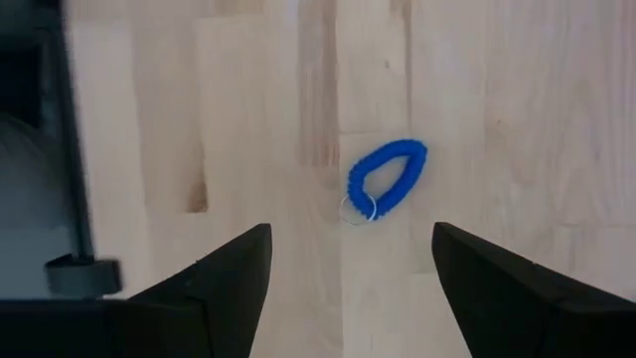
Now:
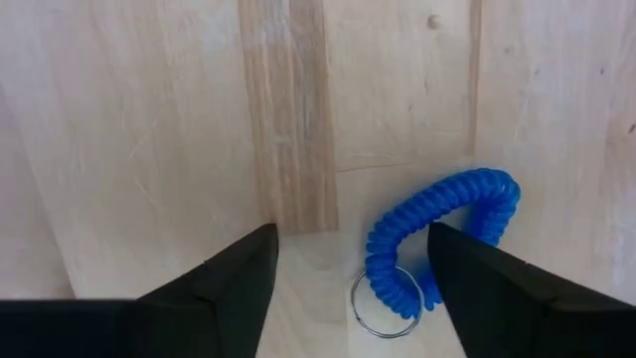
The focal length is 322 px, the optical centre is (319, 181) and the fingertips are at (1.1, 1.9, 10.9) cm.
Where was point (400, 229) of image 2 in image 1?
[366, 168]
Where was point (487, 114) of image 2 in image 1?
[417, 110]
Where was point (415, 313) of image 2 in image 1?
[371, 214]
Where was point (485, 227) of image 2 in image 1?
[410, 169]
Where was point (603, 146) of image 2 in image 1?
[483, 131]
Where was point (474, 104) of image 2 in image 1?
[410, 104]
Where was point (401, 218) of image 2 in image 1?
[367, 162]
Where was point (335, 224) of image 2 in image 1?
[337, 162]
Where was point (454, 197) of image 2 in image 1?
[393, 152]
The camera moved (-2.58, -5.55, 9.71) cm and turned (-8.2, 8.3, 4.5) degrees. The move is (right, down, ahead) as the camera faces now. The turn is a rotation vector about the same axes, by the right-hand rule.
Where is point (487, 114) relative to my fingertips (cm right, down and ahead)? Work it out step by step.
Match in image 1: (417, 110)
Lens distortion: small
With the camera's turn undone = (417, 110) rotated by (8.2, -8.3, -4.5) degrees = (363, 57)
Shift in x = 363 − 487 = -124 px
Pixels from centre = 363 − 319 = 44 px
Depth = (focal length × move right − pixels from centre × move ahead) ÷ shift = (322 × (-2.58) − 44 × 9.71) ÷ (-124) = (-830.76 − 427.24) ÷ (-124) = -1258 ÷ (-124) = 10.1 cm
Right of the camera = (x − centre x) × depth ÷ focal length = (487 − 319) × 10.1 ÷ 322 = 5.3 cm
Down from the camera = (y − centre y) × depth ÷ focal length = (114 − 181) × 10.1 ÷ 322 = -2.1 cm
Offset = (right, down, depth) − fingertips = (5.3, -2.1, 10.1) − (1.1, 1.9, 10.9) = (4.2, -4.0, -0.8) cm
Would the fingertips close on that exact spot? no
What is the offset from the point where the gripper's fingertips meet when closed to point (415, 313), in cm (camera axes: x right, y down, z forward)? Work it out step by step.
Match in image 1: (371, 214)
Lens distortion: small
With the camera's turn undone = (371, 214) rotated by (8.2, -8.3, -4.5) degrees = (324, 165)
Shift in y = 165 − 313 = -148 px
Pixels from centre = 165 − 181 = -16 px
Depth = (focal length × move down − pixels from centre × move ahead) ÷ shift = (322 × (-5.55) − (-16) × 9.71) ÷ (-148) = (-1787.1 − (-155.36)) ÷ (-148) = -1631.74 ÷ (-148) = 11.0 cm
Right of the camera = (x − centre x) × depth ÷ focal length = (415 − 319) × 11.0 ÷ 322 = 3.3 cm
Down from the camera = (y − centre y) × depth ÷ focal length = (313 − 181) × 11.0 ÷ 322 = 4.5 cm
Offset = (right, down, depth) − fingertips = (3.3, 4.5, 11.0) − (1.1, 1.9, 10.9) = (2.2, 2.6, 0.1) cm
Would the fingertips close on that exact spot? no
